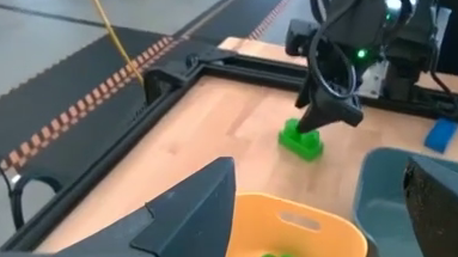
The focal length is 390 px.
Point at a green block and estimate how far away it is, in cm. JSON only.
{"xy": [301, 141], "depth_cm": 56.5}
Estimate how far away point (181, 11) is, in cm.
332.2
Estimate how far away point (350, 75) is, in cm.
45.3
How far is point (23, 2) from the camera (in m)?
3.267
